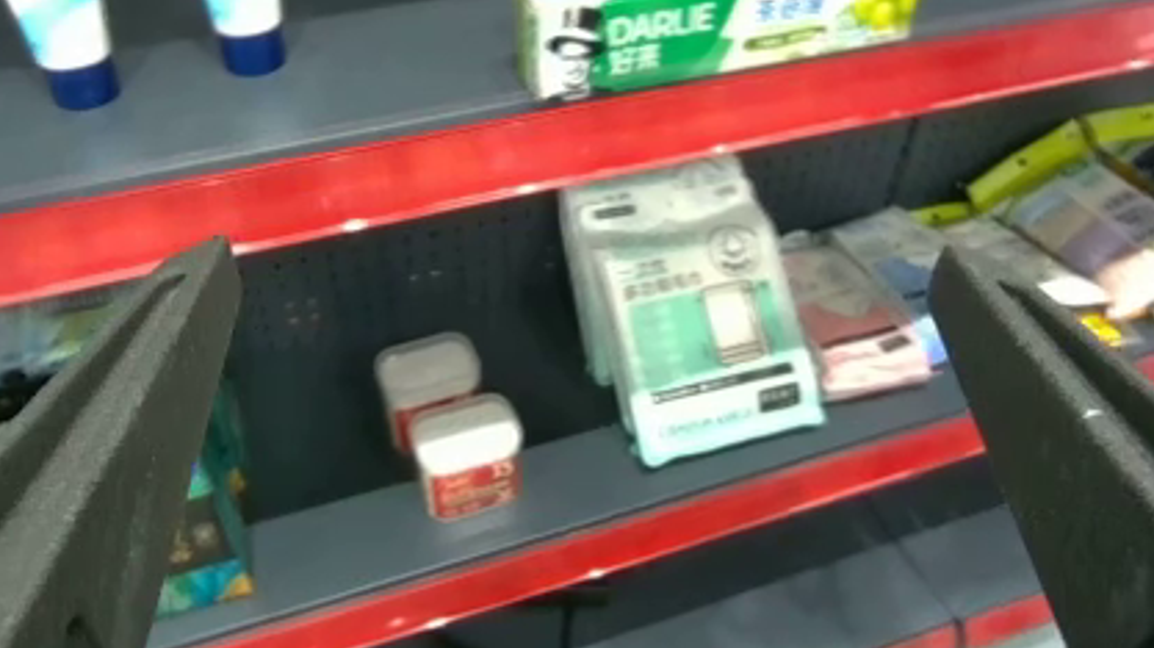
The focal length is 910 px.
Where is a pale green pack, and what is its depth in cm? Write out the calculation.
Pixel: (718, 375)
Endpoints: (674, 219), (733, 444)
Apparent size = √((733 - 674)² + (444 - 219)²) = 233 px
Real size ≈ 20.9 cm
Depth = focal length · real size / apparent size = 910 · 20.9 / 233 = 81.6 cm
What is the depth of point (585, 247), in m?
0.819
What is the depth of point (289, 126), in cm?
45.6
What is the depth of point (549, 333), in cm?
92.8
